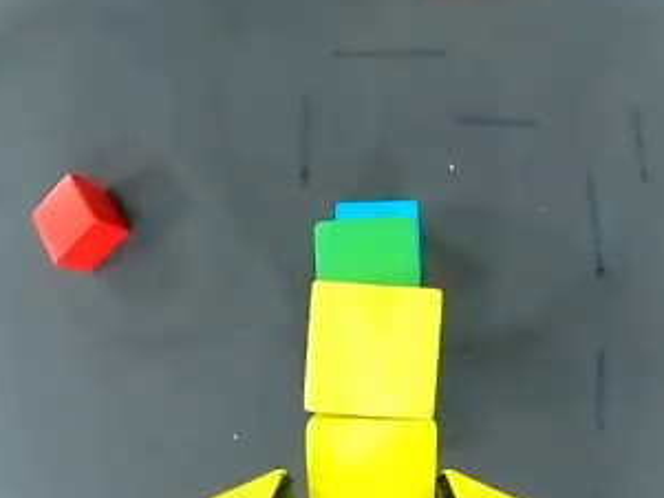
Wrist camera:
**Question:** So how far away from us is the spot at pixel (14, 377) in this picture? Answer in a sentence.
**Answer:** The camera is separated from the spot at pixel (14, 377) by 20.5 cm.

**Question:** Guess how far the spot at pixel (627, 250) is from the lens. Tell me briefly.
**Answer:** The depth of the spot at pixel (627, 250) is 18.4 cm.

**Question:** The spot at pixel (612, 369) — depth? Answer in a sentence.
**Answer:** From where the picture was taken, the spot at pixel (612, 369) is about 17.6 cm away.

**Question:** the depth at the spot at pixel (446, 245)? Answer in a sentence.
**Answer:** From the lens, the spot at pixel (446, 245) is about 19.3 cm away.

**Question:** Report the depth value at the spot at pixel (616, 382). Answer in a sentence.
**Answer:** The spot at pixel (616, 382) has a depth from the camera of 17.5 cm.

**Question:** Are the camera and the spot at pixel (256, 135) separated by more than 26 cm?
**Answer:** no

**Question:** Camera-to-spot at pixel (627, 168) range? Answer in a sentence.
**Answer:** The range from the camera to the spot at pixel (627, 168) is 19.0 cm.

